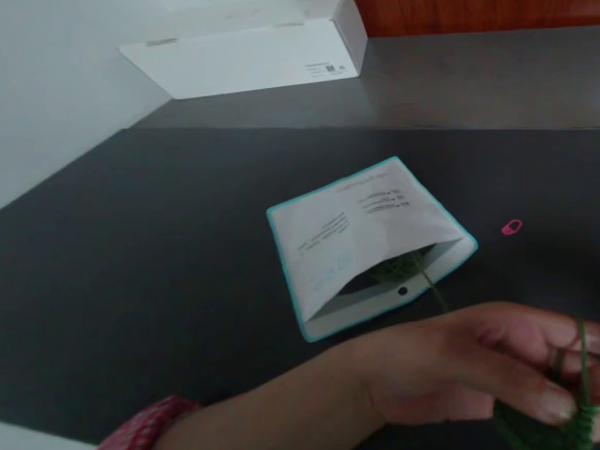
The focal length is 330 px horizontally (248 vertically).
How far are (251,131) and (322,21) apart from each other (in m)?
0.24

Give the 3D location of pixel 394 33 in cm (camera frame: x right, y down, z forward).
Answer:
(16.8, -54.2, 60.3)

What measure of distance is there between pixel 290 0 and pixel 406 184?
1.782ft

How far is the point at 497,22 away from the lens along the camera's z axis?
47.2 centimetres

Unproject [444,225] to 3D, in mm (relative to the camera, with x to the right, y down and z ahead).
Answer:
(109, 6, 252)

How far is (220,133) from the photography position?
1.789ft

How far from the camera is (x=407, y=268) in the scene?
258mm

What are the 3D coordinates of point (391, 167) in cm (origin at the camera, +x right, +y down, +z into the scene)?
(8.8, -7.6, 34.0)

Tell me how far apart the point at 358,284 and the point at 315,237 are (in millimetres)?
79

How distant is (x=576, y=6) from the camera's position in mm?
366

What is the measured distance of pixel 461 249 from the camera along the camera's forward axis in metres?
0.24

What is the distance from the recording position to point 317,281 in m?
0.29

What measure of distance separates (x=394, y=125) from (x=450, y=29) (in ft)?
1.34

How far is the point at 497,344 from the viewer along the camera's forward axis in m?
0.16

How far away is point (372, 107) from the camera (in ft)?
1.49

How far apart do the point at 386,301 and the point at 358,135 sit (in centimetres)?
28.5

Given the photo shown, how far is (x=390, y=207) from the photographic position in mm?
286
